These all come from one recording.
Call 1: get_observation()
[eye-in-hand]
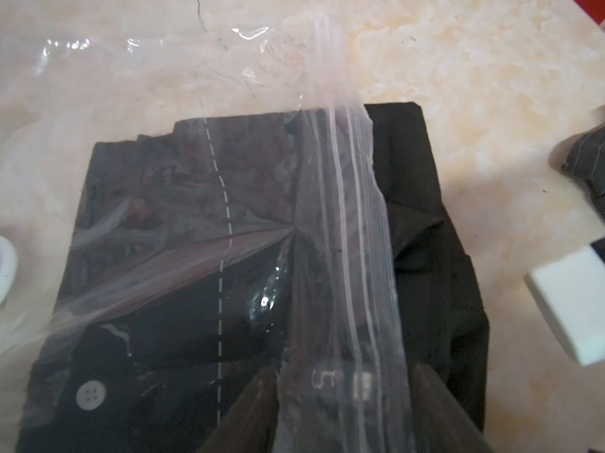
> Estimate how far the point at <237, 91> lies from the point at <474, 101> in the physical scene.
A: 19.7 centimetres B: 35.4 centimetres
A
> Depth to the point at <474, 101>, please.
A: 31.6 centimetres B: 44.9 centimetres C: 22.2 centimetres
C
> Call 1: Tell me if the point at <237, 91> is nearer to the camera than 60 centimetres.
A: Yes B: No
A
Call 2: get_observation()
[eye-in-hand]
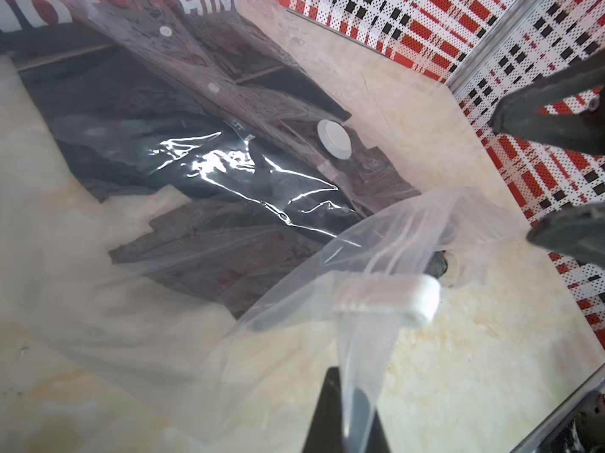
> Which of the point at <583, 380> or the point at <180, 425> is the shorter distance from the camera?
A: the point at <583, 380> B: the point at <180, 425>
B
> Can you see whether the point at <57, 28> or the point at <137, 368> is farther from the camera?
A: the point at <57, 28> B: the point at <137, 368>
A
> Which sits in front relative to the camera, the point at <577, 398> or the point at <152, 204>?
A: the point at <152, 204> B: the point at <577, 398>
A
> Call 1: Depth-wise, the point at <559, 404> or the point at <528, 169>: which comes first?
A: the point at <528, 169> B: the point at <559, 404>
B
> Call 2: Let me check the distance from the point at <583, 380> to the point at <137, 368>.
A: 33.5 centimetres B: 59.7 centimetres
B
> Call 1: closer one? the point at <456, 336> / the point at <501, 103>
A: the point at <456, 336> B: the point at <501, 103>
A
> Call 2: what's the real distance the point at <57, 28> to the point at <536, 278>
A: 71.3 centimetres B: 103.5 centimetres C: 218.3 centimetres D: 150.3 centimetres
A
